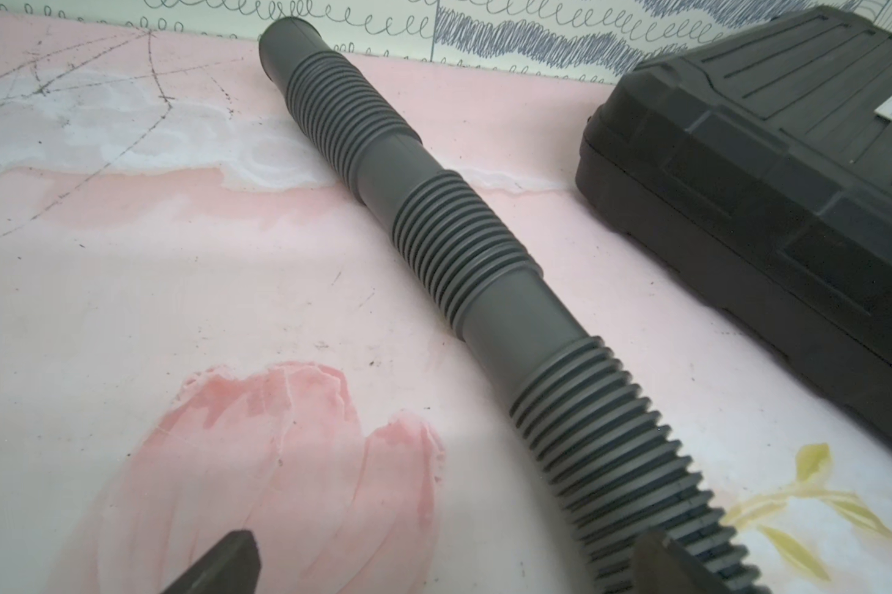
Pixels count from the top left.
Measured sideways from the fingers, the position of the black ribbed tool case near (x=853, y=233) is 173 millimetres to the right.
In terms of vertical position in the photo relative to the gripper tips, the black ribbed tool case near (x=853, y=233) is further up.
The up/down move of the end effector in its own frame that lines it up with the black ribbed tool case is 40 millimetres up.
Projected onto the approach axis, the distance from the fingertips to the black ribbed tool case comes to 108 millimetres.
